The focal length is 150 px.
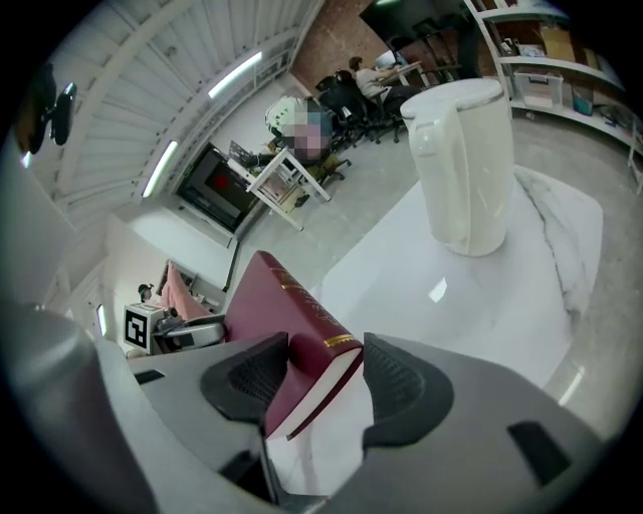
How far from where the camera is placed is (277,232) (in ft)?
8.399

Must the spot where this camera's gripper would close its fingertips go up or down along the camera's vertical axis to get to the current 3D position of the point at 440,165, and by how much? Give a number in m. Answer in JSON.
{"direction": "up", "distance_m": 0.156}

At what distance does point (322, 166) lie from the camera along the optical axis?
2.053 metres

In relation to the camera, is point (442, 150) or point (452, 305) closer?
point (442, 150)

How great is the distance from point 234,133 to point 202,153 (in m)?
1.250

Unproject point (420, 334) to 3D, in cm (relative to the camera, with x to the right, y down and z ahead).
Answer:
(17.3, 13.5, 22.8)

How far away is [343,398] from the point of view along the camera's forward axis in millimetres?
247

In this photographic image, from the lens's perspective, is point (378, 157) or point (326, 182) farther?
point (326, 182)

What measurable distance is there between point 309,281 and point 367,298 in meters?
0.982

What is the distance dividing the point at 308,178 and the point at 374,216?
36.90 inches

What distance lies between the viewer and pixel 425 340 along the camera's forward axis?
216mm

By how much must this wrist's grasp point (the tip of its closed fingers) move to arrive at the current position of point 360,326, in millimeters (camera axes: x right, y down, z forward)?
(87, 96, 205)

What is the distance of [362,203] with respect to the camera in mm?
1373

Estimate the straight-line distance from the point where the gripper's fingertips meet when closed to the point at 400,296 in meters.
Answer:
0.247

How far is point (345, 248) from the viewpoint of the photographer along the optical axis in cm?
120.2

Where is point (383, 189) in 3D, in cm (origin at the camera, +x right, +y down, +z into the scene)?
(55.0, -65.2, 127.3)

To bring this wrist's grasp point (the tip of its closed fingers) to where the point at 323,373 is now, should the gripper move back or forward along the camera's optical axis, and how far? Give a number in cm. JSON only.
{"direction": "back", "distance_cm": 2.3}

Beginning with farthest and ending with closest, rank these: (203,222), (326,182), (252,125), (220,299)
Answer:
(203,222) → (252,125) → (220,299) → (326,182)

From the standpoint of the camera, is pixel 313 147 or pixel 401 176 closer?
pixel 401 176

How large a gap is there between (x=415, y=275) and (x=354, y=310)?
159mm

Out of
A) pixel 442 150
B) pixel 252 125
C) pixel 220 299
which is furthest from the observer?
pixel 252 125

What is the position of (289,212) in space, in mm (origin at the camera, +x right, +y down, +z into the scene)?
(-632, -875, 2690)

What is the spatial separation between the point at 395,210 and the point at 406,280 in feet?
0.726

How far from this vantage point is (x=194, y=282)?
7.813ft

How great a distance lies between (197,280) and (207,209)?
10.405ft

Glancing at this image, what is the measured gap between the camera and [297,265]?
61.23 inches

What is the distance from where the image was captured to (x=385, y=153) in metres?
1.608
